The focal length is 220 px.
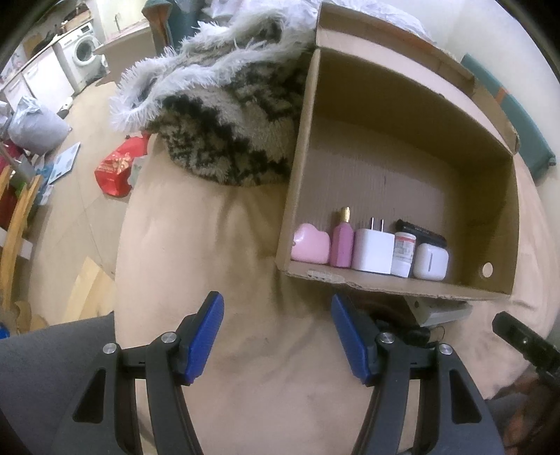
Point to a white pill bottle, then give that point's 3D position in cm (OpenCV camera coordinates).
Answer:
[403, 254], at (13.4, 1.8, 20.1)

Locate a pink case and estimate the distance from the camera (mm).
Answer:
(310,244), 198 mm

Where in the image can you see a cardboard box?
[406, 287]

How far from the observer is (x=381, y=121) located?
0.676 feet

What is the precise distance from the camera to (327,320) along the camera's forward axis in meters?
0.193

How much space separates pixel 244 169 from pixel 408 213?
0.204 m

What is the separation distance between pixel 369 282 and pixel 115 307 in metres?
0.251

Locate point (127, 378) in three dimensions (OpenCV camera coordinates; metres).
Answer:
(-0.059, 0.055, 0.055)

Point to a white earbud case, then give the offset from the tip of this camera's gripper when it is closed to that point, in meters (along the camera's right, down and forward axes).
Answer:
(431, 261), offset (0.182, -0.007, 0.076)

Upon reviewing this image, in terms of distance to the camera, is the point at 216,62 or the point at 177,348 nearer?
the point at 177,348

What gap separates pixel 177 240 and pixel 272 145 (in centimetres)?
13.8

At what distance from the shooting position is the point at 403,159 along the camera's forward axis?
0.230m

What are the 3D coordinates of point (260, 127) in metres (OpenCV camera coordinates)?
(-0.017, -0.110, 0.194)

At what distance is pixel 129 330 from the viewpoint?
0.558ft

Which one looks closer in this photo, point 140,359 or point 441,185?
point 140,359

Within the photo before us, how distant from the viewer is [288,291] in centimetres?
20.1

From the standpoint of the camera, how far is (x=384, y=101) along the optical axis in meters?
0.169

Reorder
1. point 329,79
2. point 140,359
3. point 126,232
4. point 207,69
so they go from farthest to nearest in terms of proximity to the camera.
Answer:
point 126,232
point 207,69
point 329,79
point 140,359

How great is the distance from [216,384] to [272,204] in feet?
0.633

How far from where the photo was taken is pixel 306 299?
0.653 ft

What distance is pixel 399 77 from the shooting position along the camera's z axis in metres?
0.128

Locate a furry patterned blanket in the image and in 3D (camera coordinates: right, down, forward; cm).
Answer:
[228,116], at (-4.9, -12.1, 18.6)

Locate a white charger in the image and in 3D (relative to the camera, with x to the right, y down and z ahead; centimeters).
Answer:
(373,251), at (9.5, 1.3, 19.9)
